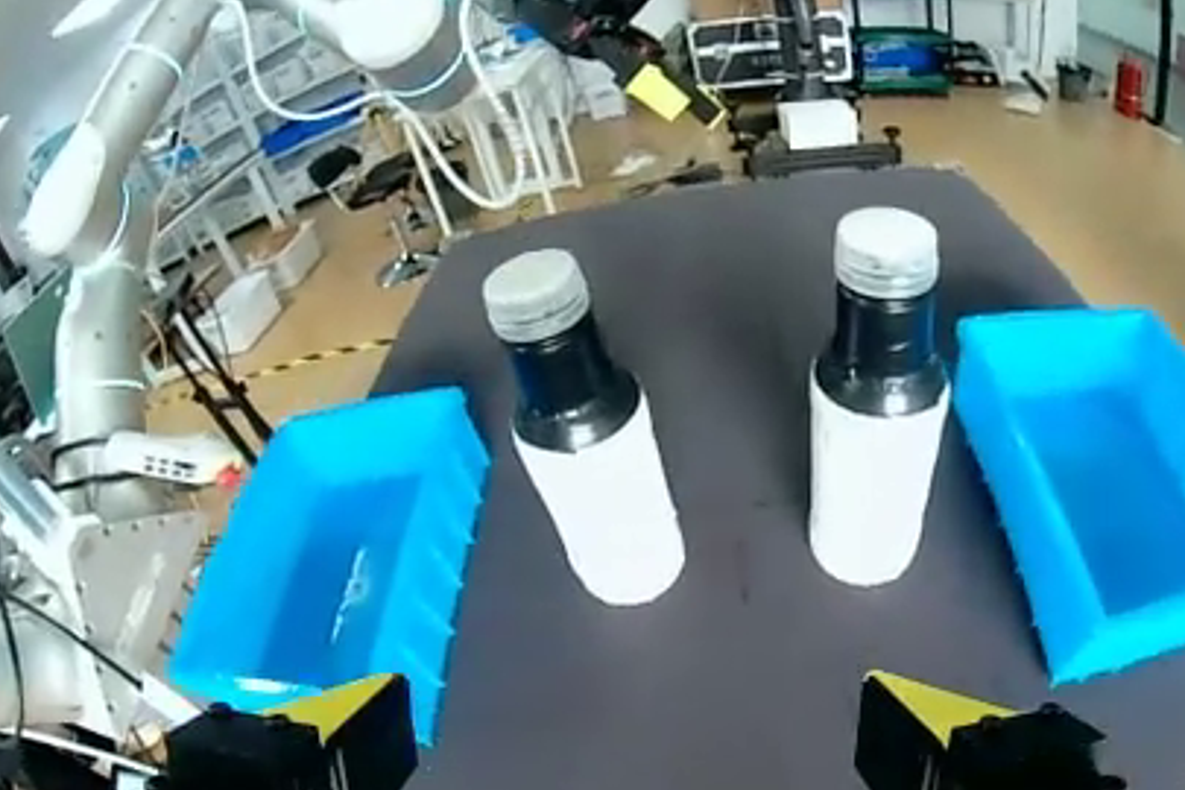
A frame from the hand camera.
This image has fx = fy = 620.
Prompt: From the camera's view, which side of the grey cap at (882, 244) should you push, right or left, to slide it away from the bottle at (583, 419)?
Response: left

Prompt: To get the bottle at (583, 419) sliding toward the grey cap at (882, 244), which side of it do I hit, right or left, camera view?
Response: left

